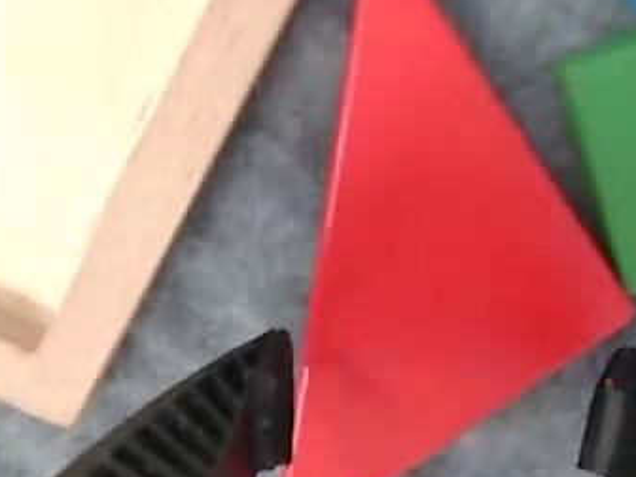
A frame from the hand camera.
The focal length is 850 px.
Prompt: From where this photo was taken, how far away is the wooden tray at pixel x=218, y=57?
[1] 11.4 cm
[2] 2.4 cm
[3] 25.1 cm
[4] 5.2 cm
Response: [1]

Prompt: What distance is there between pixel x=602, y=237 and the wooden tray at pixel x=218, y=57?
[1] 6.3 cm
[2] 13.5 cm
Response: [1]

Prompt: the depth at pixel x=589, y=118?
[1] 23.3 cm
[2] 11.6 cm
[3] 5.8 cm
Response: [2]

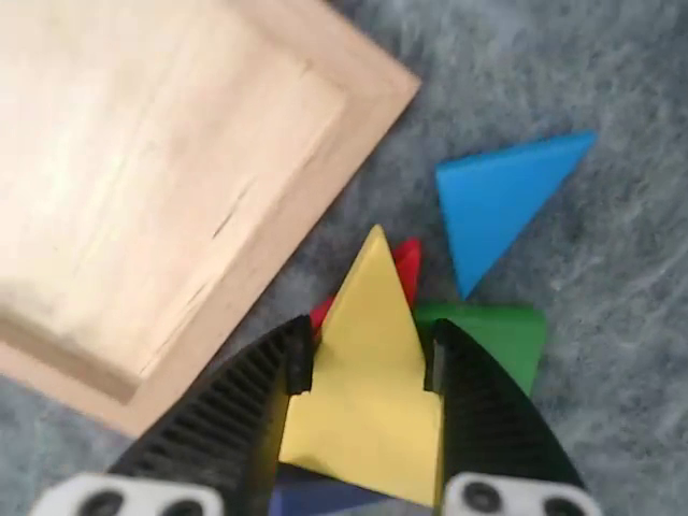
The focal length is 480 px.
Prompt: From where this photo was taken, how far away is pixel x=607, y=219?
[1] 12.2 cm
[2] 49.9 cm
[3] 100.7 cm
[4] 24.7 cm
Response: [1]

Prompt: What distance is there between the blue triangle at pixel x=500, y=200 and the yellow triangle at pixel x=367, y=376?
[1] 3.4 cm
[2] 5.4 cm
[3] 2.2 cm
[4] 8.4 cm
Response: [2]

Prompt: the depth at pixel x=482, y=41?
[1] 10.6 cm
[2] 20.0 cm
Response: [1]

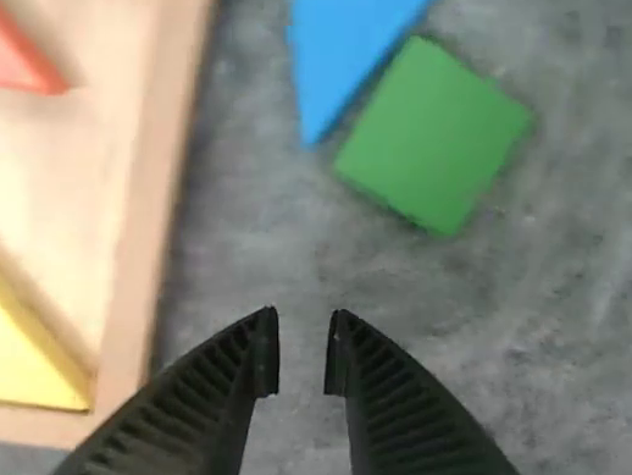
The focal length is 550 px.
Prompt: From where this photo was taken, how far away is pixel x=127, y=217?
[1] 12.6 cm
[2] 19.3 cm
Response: [1]

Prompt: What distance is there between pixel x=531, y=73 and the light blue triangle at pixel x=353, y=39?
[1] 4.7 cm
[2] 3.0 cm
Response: [1]

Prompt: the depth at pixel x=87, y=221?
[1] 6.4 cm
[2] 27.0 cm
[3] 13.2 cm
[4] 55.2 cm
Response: [3]

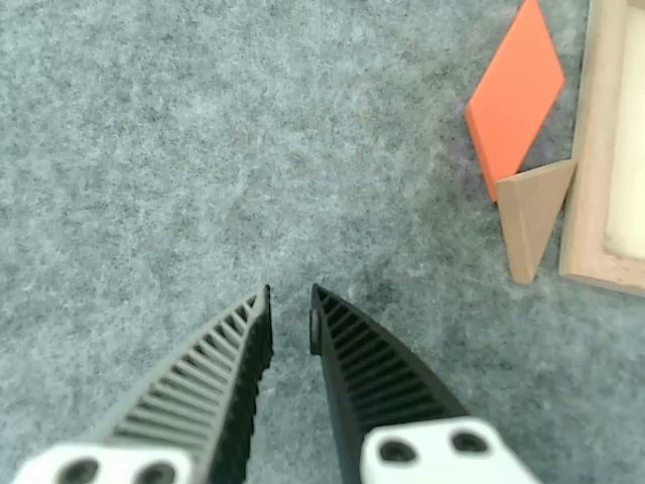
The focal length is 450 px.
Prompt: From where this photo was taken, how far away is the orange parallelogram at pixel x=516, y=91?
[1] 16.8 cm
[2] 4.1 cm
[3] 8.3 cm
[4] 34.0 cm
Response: [1]

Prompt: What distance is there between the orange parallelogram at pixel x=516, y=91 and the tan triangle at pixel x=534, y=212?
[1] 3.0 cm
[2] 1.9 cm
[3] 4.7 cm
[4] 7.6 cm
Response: [3]

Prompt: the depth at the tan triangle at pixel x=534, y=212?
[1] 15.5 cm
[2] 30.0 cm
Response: [1]

